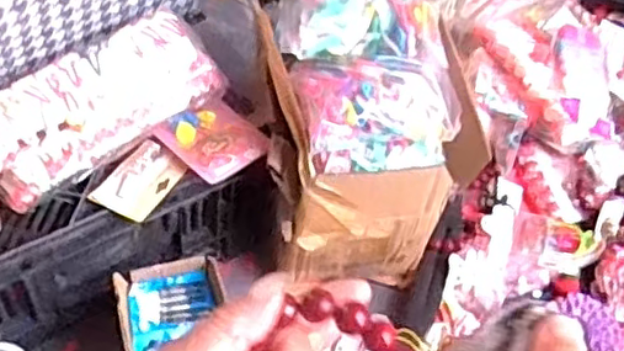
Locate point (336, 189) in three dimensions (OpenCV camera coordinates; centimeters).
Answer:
(2.2, 1.2, 68.5)

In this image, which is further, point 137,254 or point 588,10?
point 588,10

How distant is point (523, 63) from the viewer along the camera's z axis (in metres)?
1.01

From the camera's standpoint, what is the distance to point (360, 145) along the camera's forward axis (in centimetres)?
70.1

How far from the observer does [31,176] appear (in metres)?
0.66

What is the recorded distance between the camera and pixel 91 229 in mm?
714

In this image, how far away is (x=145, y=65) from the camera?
2.343 ft

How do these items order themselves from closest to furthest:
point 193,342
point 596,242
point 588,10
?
point 193,342
point 596,242
point 588,10

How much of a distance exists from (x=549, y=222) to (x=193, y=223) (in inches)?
17.68

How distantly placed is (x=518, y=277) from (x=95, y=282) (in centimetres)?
47.4

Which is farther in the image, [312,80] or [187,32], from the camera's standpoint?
[187,32]

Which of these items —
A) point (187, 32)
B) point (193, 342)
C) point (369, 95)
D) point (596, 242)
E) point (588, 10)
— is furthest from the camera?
point (588, 10)

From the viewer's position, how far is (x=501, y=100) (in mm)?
991

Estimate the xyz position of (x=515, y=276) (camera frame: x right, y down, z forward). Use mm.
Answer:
(237, 117, 892)

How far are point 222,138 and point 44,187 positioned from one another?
169 mm

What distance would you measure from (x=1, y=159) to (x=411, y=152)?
1.181 ft

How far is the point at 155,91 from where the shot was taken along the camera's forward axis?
708mm

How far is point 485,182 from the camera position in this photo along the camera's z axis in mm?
1002

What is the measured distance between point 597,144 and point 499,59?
17.0 centimetres

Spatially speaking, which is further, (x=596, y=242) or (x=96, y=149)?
(x=596, y=242)

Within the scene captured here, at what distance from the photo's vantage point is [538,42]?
1035 mm

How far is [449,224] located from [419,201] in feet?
0.65

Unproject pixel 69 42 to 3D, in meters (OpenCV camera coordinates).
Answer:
(-0.231, -0.127, 0.738)
